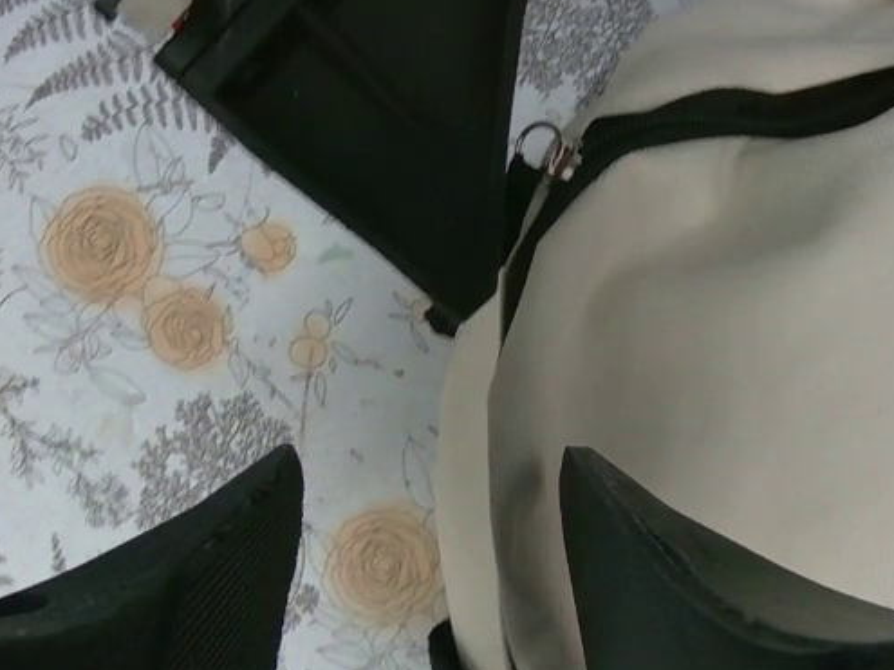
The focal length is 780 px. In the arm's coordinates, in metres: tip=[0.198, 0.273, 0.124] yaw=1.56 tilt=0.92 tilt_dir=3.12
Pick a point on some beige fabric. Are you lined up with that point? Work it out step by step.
Beige fabric: pixel (853, 329)
Where the gripper would land if it went straight down: (430, 440)
Gap right in the image ~ 0.098 m
Gap up in the image ~ 0.029 m
Image right, in the arm's axes = (cos(yaw), sin(yaw)) = (cos(1.56), sin(1.56)) = (0.011, 1.000)
Image up, in the arm's axes = (-sin(yaw), cos(yaw)) = (-1.000, 0.011)
Move = gap right * image right + gap up * image up = 0.098 * (0.011, 1.000) + 0.029 * (-1.000, 0.011) = (-0.028, 0.098) m
Target = tip + move = (0.198, 0.273) + (-0.028, 0.098) = (0.170, 0.371) m
Distance to move = sqrt((-0.028)**2 + 0.098**2) = 0.102 m
Lined up (within 0.02 m)? 0.102 >= 0.02, so no
